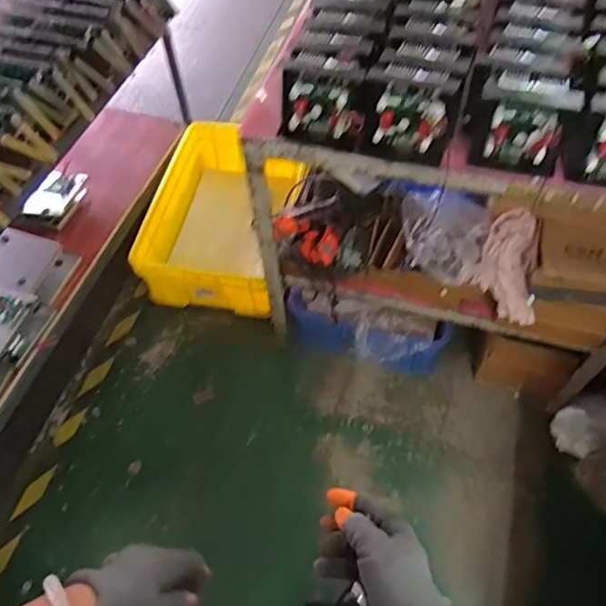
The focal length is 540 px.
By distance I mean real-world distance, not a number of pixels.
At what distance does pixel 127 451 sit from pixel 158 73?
1.398 meters

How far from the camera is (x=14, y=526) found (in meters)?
1.293

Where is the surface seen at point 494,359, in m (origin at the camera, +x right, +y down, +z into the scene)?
(0.469, 0.138, 1.318)

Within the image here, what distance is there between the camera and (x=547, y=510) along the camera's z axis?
1.276 meters

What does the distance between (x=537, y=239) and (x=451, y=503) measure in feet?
2.275

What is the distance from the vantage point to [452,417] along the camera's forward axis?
4.677 ft

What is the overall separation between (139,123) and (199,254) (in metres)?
0.498

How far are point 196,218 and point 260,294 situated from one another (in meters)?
0.524

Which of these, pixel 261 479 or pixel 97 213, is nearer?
pixel 261 479

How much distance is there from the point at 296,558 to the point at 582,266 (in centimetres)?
88.4

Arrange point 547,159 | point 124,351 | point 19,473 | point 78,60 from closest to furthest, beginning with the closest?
point 547,159 < point 78,60 < point 19,473 < point 124,351

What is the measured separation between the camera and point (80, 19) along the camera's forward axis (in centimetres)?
127.3

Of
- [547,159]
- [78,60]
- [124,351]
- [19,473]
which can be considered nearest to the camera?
[547,159]

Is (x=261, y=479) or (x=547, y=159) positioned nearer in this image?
(x=547, y=159)

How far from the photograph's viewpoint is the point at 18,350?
132.0cm

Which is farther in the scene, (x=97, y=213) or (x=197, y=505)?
(x=97, y=213)

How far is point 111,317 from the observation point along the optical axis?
159.2cm

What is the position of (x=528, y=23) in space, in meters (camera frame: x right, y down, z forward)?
(0.368, -0.456, 0.871)

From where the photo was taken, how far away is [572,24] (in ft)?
2.828

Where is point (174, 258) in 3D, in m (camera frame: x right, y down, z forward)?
(-0.452, -0.157, 1.881)

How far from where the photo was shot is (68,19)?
1.268 m

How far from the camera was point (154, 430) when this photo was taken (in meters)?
1.418

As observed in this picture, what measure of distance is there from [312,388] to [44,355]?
705 mm
